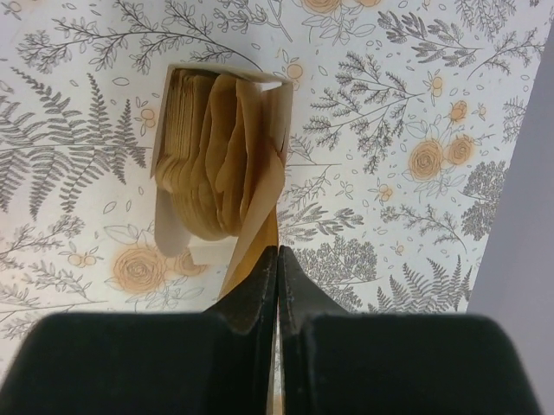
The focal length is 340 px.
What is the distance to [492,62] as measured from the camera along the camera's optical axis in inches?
12.62

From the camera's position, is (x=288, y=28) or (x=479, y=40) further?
(x=479, y=40)

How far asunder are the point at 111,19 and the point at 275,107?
147 mm

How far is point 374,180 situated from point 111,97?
229mm

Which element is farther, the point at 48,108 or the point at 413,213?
the point at 413,213

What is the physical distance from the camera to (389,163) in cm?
31.9

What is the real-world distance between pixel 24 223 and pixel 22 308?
0.228 feet

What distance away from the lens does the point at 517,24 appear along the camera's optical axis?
0.316m

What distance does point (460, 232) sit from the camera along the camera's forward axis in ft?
1.219

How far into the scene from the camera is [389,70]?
29.1cm

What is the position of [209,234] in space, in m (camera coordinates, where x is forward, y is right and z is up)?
(0.208, -0.044, -0.014)

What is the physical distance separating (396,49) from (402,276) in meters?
0.225

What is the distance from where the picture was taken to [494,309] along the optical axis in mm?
400

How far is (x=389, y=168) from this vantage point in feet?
1.052

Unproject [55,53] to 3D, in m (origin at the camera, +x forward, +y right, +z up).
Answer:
(0.219, -0.146, 0.103)

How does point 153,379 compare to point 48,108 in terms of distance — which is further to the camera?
point 48,108

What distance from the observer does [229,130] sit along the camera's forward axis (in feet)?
0.553
